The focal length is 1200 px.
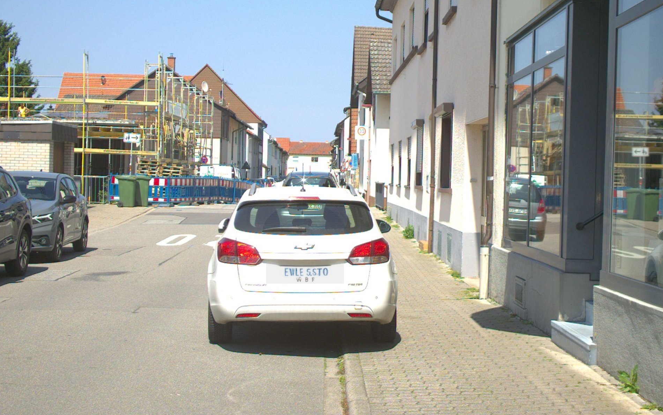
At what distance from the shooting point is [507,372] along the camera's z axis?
9.69 metres

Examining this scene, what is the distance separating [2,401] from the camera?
8253 millimetres

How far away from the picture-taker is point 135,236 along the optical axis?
27.9m

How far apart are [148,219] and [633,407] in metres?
28.9

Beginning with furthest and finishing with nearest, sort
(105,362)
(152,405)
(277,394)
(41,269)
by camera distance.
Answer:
(41,269), (105,362), (277,394), (152,405)

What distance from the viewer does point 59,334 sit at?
37.6ft

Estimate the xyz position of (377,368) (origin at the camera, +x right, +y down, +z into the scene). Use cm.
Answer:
(39, 137, 1026)

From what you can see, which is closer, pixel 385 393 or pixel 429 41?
pixel 385 393

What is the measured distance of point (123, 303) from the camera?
14.4 meters

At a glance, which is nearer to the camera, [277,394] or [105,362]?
[277,394]

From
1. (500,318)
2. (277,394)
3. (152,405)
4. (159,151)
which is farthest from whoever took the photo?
(159,151)

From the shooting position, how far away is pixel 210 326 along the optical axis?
12683 mm

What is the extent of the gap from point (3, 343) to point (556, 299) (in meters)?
5.23

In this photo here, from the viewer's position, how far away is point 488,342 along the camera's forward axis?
37.4 ft

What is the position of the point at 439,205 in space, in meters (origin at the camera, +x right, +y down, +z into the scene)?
(2.28, -0.05, 25.35)

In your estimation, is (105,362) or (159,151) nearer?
(105,362)

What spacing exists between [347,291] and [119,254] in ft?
40.6

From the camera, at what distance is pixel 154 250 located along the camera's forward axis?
2338 cm

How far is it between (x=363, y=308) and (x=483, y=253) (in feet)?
28.8

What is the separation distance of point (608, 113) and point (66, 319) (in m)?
6.01

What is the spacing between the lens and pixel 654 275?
9.42m

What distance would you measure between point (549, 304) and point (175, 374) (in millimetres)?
4234

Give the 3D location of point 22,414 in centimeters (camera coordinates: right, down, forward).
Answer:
(-202, 135, 783)
